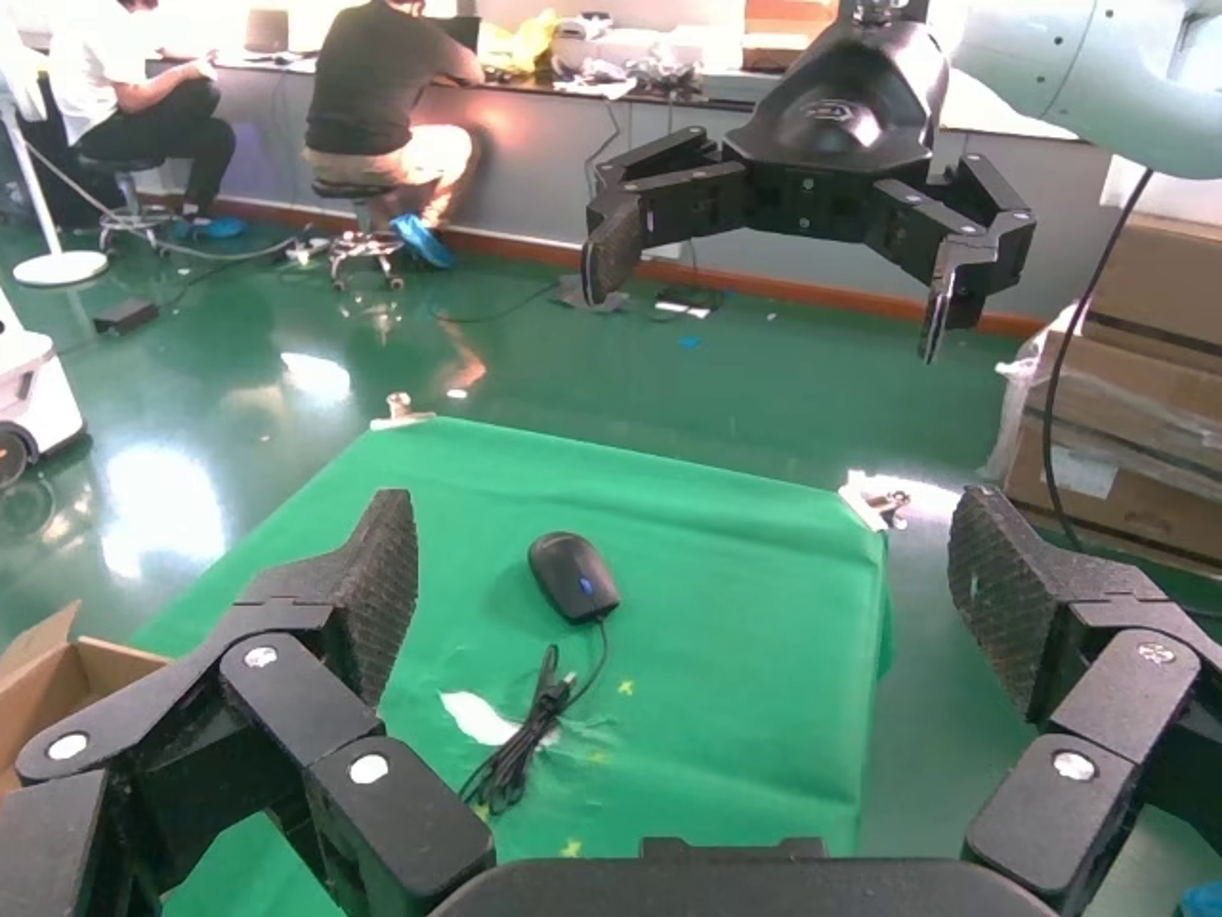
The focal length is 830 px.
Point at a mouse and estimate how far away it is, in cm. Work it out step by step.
Pixel: (575, 577)
Edges: (542, 593), (603, 562)
Apparent size = √((603 − 542)² + (593 − 562)²) = 68 px
Physical size ≈ 6.2 cm
Depth = focal length × physical size ÷ apparent size = 830 × 6.2 ÷ 68 = 75.7 cm
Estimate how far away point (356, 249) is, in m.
3.253
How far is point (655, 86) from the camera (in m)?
2.997
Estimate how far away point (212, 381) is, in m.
2.433
